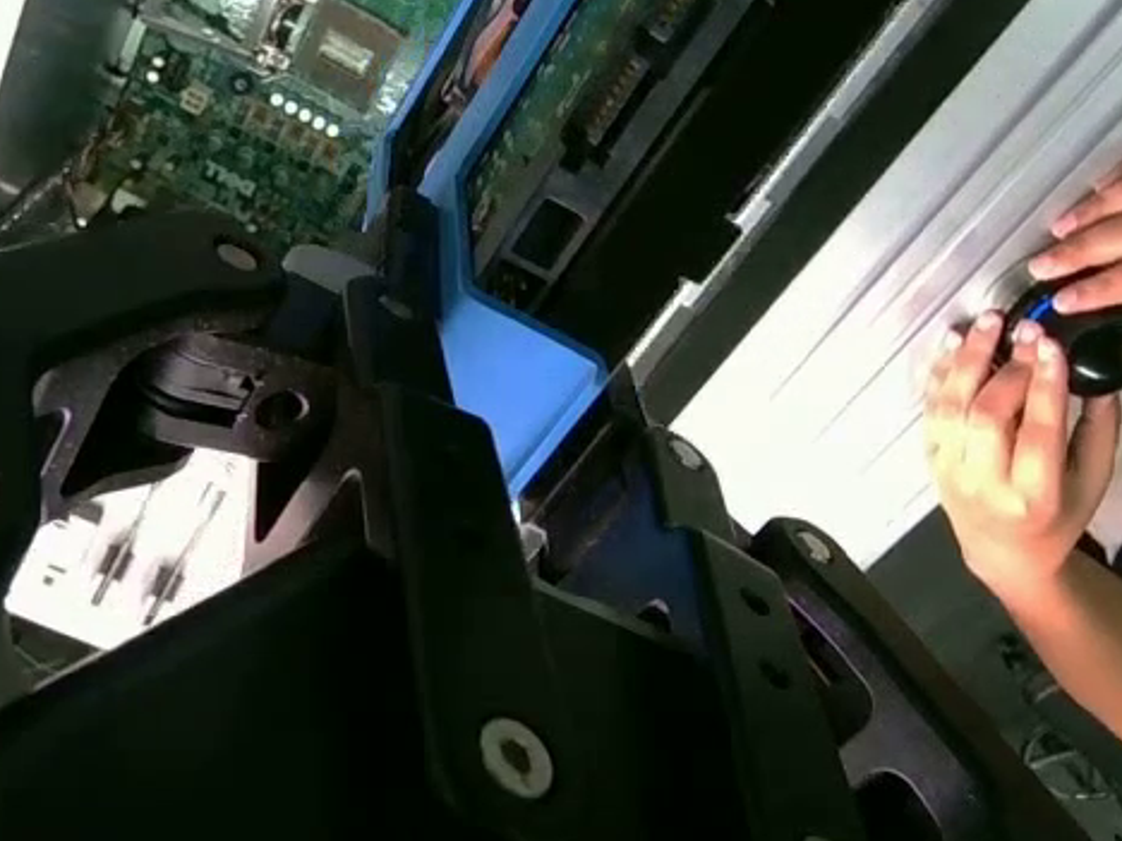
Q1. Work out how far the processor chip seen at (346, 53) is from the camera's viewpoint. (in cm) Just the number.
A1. 43.7

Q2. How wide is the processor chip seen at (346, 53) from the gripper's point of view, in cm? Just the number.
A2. 4.1

